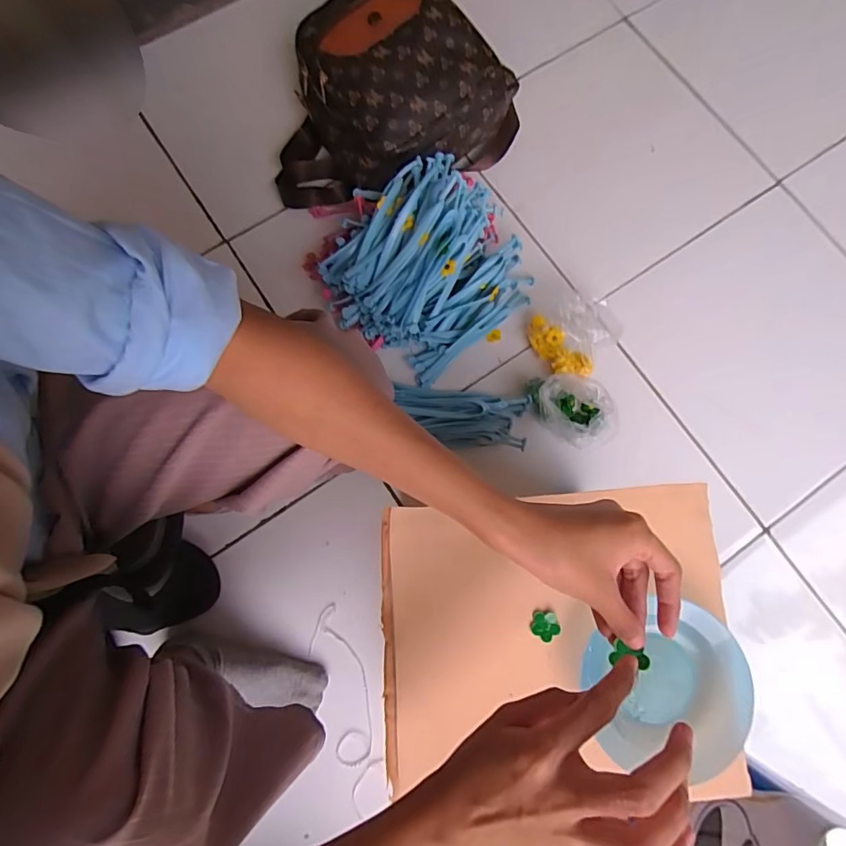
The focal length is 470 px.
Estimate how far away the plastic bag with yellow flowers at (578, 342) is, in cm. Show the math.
Edge pixels: (525, 332), (620, 332)
True span ≈ 13.5 cm
Span in pixels = 620 - 525 = 95 px
Distance = focal length · true span / span in pixels = 470 · 13.5 / 95 = 66.8 cm
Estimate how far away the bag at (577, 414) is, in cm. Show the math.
Edge pixels: (532, 410), (615, 410)
True span ≈ 11.1 cm
Span in pixels = 615 - 532 = 83 px
Distance = focal length · true span / span in pixels = 470 · 11.1 / 83 = 62.9 cm
